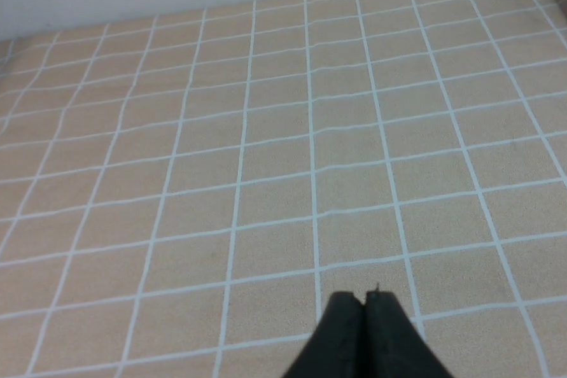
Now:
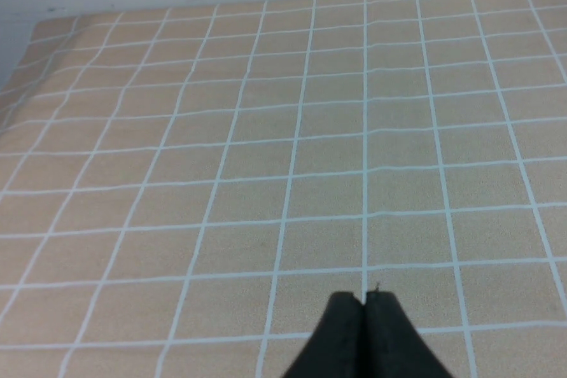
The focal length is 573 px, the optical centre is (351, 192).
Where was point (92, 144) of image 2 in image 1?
[34, 168]
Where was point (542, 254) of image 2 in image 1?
[489, 238]
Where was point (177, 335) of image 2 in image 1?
[130, 356]
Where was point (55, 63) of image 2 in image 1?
out of view
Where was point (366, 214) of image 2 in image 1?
[316, 215]
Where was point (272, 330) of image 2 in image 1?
[227, 341]
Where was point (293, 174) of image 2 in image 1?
[240, 181]
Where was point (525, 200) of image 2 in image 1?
[470, 187]
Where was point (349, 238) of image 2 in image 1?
[299, 240]
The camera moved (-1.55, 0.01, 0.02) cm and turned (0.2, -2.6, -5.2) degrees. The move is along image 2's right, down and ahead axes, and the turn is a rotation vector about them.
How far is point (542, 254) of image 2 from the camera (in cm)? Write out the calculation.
In image 1: (489, 238)
Lens distortion: small
Corrected for the turn = (489, 238) rotated by (-0.2, 2.6, 5.2) degrees = (512, 254)
Shift in x = 512 − 542 = -30 px
Pixels from centre = 512 − 351 = 161 px
Depth = (focal length × move right − pixels from centre × move ahead) ÷ shift = (573 × (-1.55) − 161 × 0.02) ÷ (-30) = (-888.15 − 3.22) ÷ (-30) = -891.37 ÷ (-30) = 29.7 cm
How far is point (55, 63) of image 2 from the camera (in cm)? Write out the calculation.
In image 1: out of view, so can't triangulate
Depth ≈ 51.5 cm
